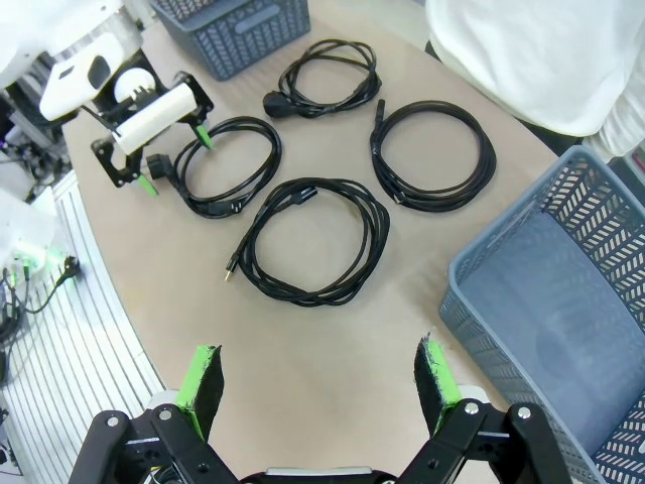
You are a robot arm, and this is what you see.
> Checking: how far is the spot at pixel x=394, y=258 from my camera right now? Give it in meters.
approx. 0.417 meters
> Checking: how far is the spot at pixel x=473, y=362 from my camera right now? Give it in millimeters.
approx. 362 millimeters
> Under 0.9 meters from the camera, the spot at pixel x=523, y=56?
yes
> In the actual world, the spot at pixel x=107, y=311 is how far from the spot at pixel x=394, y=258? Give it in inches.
approx. 21.2 inches
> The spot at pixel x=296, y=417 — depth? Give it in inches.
approx. 14.6 inches
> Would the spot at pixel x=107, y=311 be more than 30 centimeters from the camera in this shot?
yes
